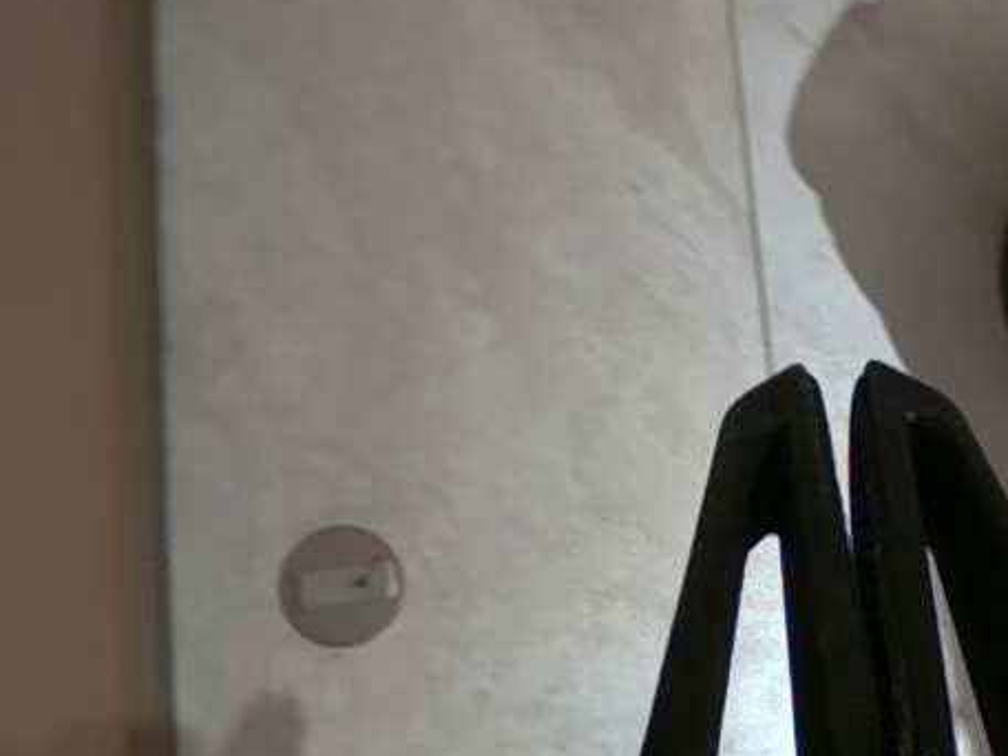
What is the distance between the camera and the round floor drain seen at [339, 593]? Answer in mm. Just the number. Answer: 701
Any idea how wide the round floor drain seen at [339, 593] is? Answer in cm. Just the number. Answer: 5.8
